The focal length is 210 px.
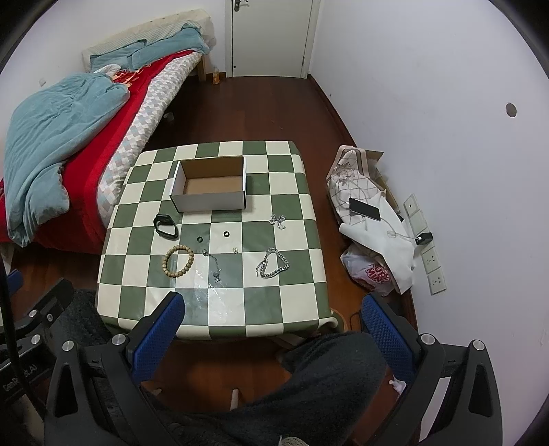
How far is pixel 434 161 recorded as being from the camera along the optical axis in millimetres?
621

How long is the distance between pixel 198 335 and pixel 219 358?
1.416 ft

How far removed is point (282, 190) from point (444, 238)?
0.64 m

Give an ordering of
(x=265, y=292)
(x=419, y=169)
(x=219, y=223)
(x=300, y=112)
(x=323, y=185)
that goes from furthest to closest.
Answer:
1. (x=300, y=112)
2. (x=323, y=185)
3. (x=419, y=169)
4. (x=219, y=223)
5. (x=265, y=292)

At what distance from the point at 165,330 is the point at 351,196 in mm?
912

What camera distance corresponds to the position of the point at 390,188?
3.133ft

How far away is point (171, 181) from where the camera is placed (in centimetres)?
55.3

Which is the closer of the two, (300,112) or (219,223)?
(219,223)

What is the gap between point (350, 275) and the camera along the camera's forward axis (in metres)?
0.88

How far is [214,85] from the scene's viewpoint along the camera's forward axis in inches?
69.60

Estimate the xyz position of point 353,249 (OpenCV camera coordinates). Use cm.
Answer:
(35.1, 7.0, 88.0)

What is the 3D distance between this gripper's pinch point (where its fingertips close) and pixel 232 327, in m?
0.31

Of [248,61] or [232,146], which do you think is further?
[248,61]

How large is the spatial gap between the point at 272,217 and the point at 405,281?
599 millimetres

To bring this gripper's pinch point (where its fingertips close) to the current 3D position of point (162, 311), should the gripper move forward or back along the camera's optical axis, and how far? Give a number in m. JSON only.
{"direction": "back", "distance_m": 0.046}

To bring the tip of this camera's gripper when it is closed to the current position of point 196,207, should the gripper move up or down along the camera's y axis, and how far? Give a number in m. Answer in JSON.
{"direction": "up", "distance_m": 0.101}

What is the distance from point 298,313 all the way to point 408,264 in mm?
549

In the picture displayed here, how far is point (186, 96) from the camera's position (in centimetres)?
163.7

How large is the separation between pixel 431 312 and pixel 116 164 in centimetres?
134.3

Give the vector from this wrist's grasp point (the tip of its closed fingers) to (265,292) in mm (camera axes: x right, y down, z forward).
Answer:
(-18, 87, 300)

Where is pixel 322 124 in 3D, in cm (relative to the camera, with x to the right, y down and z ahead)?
(39.0, -86.7, 149.7)

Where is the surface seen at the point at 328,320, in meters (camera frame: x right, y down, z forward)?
(0.117, 0.186, 0.412)

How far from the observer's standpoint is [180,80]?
1032mm

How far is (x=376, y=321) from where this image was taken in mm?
88

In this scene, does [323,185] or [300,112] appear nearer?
[323,185]

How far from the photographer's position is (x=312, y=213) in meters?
0.53

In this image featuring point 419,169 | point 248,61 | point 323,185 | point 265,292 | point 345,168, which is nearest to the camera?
point 265,292
